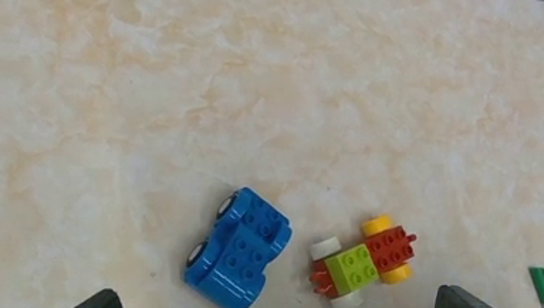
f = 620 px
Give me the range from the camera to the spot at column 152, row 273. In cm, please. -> 46.4
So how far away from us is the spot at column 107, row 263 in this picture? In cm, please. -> 45.0
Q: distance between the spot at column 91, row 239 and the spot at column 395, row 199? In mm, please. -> 298
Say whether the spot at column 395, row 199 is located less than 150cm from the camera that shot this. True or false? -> True.
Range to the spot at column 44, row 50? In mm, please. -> 482
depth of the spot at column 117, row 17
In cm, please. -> 52.2
